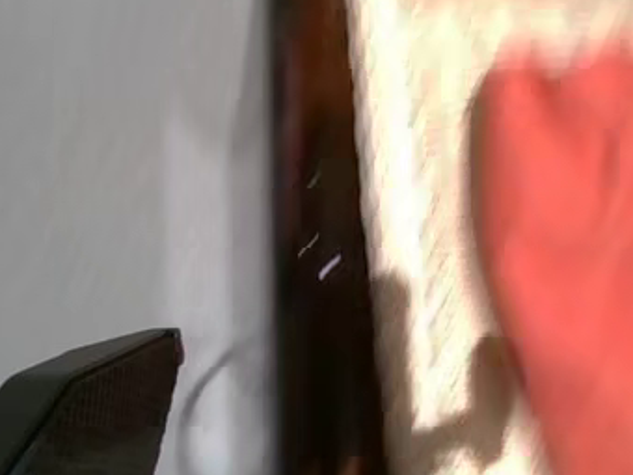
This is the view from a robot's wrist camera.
distance from the red roll at pixel (619,315) to the point at (304,79)? Reply in plain English.
The red roll at pixel (619,315) and the point at (304,79) sit about 16.9 cm from each other.
The red roll at pixel (619,315) — depth? Reply in plain English.
Relative to the camera, the red roll at pixel (619,315) sits at a depth of 27.9 cm.
Estimate how far from the lens the point at (133,393) is. Reply in plain English.
The estimated depth of the point at (133,393) from the camera is 9.6 cm.
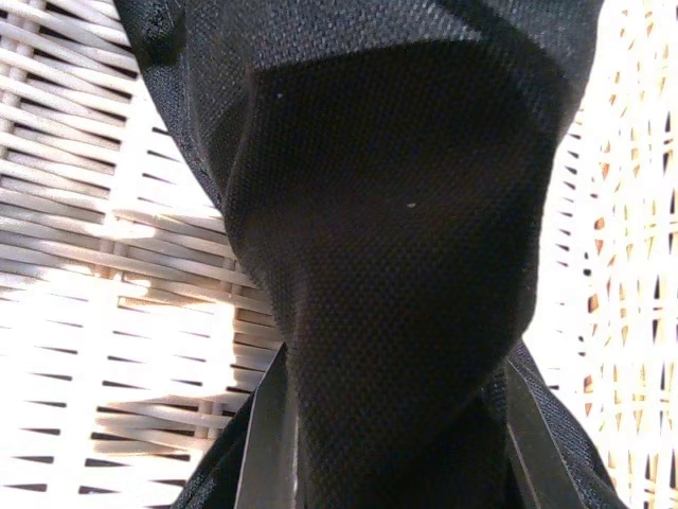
distance from the point at (280,487) to the black garment at pixel (403,244)? Reply in plain English.
The point at (280,487) and the black garment at pixel (403,244) sit about 5.3 cm from each other.
The point at (280,448) — depth? Reply in plain English.
Relative to the camera, the point at (280,448) sits at a depth of 8.8 cm.
Estimate how far from the lens the point at (348,328) is. Reply in plain English.
The estimated depth of the point at (348,328) from the camera is 7.1 cm.
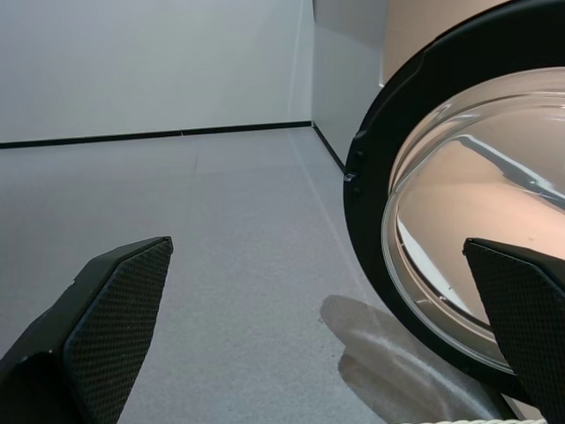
distance from the point at (170,26) to the point at (372,217)? Reply in plain English.
The point at (170,26) and the point at (372,217) sit about 146.9 cm from each other.
The point at (372,217) — depth? Reply in plain English.
Relative to the camera, the point at (372,217) sits at a depth of 46.9 cm.
Estimate how far from the lens the point at (170,26) is. Reply in plain English.
The estimated depth of the point at (170,26) from the camera is 150.5 cm.
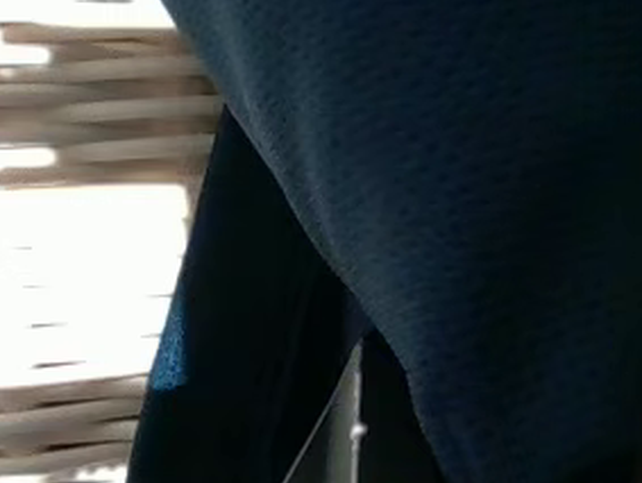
distance from the navy garment at pixel (486,105) to the point at (125,295)? Reply in plain English.
The navy garment at pixel (486,105) and the point at (125,295) sit about 5.9 cm from each other.
The point at (432,14) — depth? Reply in plain English.
Relative to the camera, the point at (432,14) sits at a depth of 7.5 cm.
Estimate how far from the lens the navy garment at pixel (486,105) is. Reply in plain English.
The estimated depth of the navy garment at pixel (486,105) from the camera is 7.6 cm.
